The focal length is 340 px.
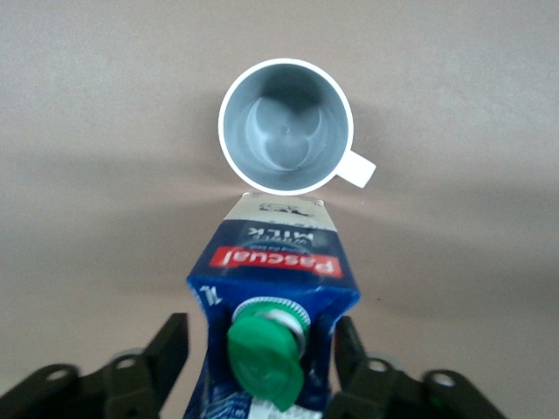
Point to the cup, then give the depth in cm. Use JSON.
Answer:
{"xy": [286, 127], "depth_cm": 29.5}

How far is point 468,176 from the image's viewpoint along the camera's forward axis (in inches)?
11.88

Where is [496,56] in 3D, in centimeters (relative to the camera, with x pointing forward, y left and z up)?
(27.8, -17.8, 13.0)

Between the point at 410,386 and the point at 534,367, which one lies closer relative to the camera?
the point at 410,386

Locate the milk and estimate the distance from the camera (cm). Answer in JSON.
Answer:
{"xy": [270, 279], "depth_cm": 13.5}

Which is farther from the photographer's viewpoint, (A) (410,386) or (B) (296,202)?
(B) (296,202)

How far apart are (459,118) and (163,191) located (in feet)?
0.891

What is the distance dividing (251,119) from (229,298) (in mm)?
194

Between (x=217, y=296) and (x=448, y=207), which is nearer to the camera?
(x=217, y=296)

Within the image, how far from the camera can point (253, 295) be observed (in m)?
0.133

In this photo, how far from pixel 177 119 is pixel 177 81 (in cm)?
3.1

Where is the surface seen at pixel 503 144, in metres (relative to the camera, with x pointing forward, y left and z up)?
(0.294, -0.194, 0.060)

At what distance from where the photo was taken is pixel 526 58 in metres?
0.278

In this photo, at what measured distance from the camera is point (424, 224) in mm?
313

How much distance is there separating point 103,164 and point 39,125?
65 millimetres

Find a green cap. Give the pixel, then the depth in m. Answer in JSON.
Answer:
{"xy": [266, 357], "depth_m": 0.127}

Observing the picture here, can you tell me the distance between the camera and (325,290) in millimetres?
131

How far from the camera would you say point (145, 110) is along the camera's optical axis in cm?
29.7

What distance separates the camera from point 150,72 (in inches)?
11.41

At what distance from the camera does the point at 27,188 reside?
0.317 meters
